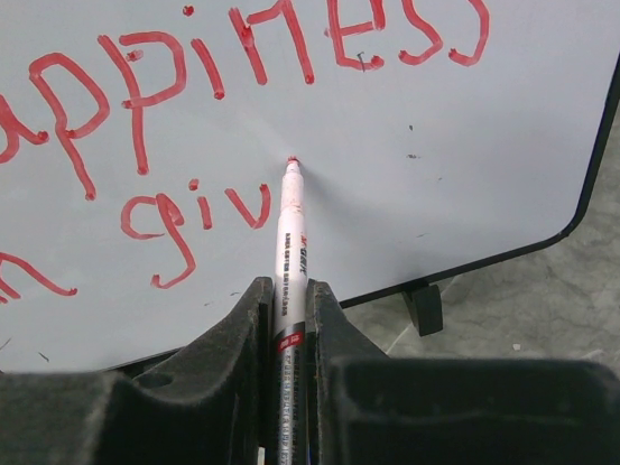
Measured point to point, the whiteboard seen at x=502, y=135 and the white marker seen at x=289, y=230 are 10.2 centimetres apart.
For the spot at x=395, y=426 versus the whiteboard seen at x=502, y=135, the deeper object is the whiteboard seen at x=502, y=135.
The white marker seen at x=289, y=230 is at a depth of 15.8 centimetres.
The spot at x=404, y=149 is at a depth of 19.3 centimetres.
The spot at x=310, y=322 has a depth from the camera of 12.0 centimetres.
